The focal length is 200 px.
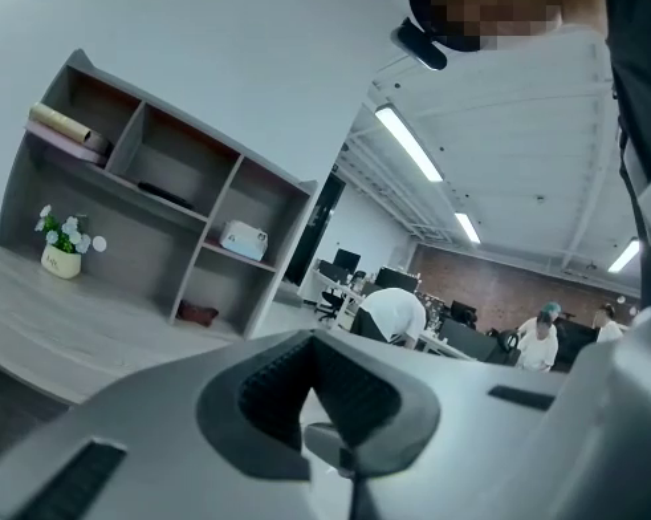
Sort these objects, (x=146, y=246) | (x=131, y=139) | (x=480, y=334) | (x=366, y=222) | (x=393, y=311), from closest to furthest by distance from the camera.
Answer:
(x=131, y=139), (x=146, y=246), (x=393, y=311), (x=480, y=334), (x=366, y=222)

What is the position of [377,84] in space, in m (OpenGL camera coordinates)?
(0.553, 1.721, -1.529)

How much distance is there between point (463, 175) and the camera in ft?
7.685

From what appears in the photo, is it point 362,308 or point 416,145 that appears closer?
point 362,308

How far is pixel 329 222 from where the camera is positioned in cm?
376.4

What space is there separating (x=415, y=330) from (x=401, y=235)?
12.229 feet

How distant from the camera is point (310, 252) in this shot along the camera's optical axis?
3791mm

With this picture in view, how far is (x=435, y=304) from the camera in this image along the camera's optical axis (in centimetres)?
228.4

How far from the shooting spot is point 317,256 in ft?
12.436

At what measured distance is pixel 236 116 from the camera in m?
0.511

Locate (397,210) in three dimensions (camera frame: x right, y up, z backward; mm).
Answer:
(1612, 1086, -4274)

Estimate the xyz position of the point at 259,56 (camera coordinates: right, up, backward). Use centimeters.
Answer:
(-22.4, 71.7, -47.3)

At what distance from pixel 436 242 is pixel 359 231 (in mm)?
2191

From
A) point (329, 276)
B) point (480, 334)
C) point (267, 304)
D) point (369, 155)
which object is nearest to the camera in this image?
point (267, 304)

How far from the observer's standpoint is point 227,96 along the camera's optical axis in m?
0.473

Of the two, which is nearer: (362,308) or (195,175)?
(195,175)

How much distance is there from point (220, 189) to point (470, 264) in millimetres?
5226

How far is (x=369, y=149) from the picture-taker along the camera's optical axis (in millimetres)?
2576

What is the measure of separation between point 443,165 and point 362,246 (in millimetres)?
2325

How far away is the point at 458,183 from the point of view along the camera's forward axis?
257.7cm

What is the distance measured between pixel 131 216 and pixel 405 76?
2.206 m

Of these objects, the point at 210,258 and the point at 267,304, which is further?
the point at 267,304

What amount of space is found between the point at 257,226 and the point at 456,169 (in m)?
2.807
